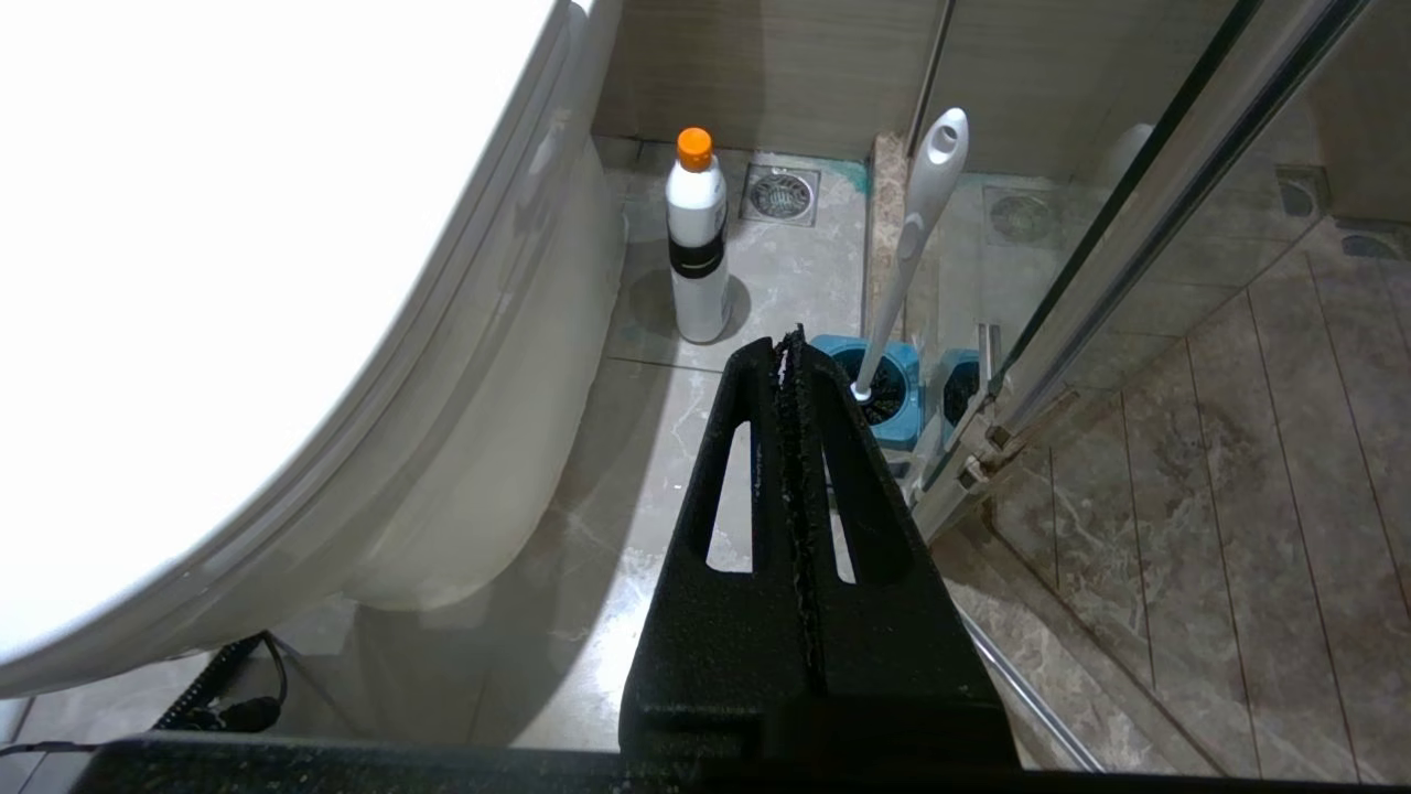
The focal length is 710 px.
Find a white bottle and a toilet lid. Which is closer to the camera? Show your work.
White bottle: at (698, 180), depth ≈ 63.5 cm
Toilet lid: at (247, 141), depth ≈ 38.4 cm
Comparison: 38.4 < 63.5
Closer to the camera: toilet lid
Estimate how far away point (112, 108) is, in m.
0.400
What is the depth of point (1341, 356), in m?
0.748
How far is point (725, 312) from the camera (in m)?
0.799
